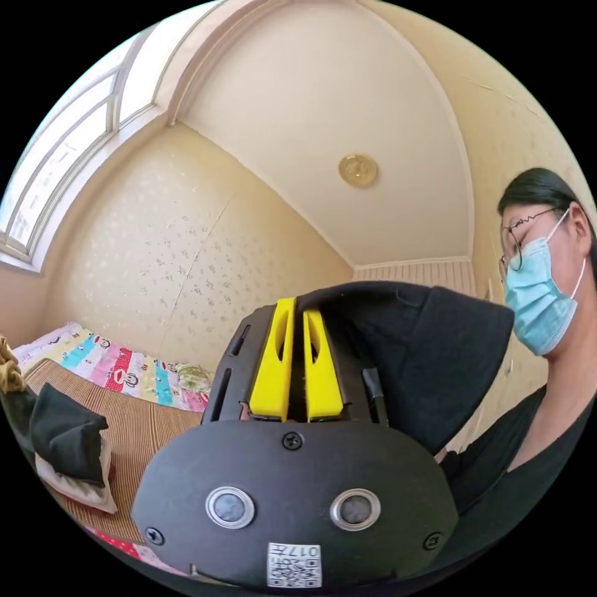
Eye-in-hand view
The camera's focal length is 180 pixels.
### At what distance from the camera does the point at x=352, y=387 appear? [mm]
about 68 millimeters

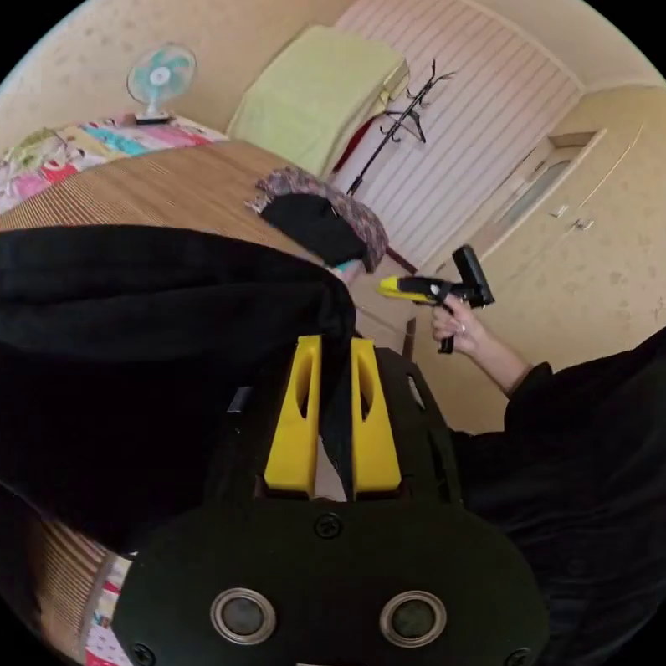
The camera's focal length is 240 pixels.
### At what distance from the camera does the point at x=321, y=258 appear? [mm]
about 558 millimeters

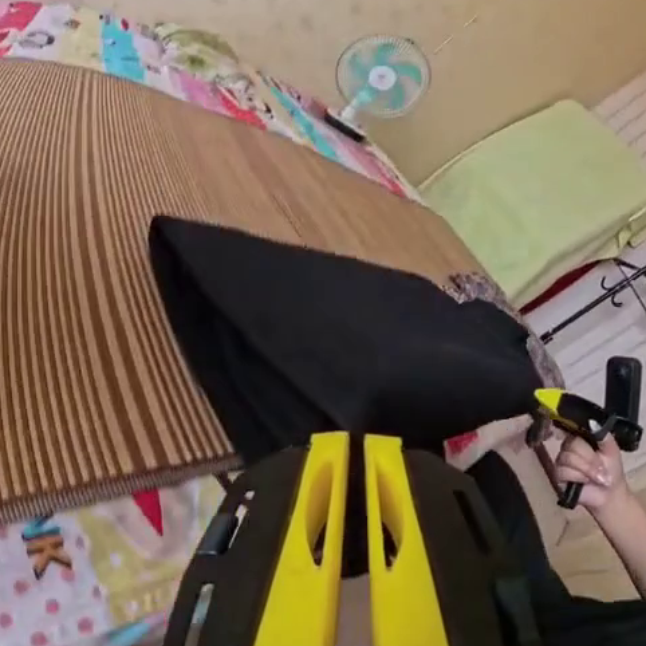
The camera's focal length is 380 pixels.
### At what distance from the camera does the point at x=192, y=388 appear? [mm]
about 290 millimeters

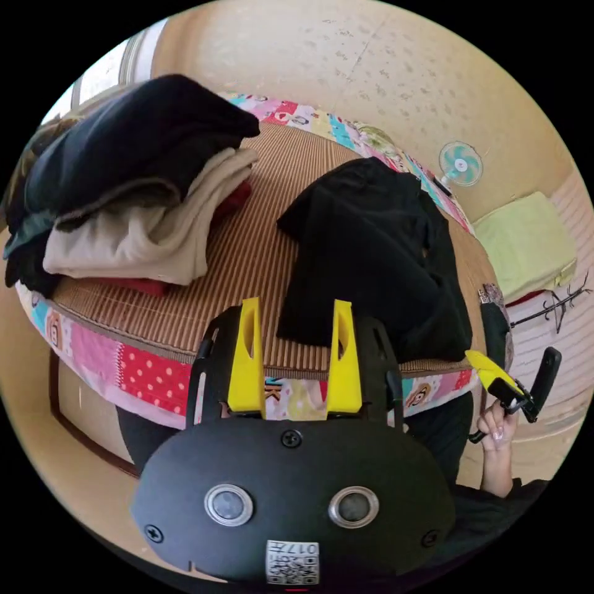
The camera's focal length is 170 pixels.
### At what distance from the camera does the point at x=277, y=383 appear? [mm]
about 203 millimeters

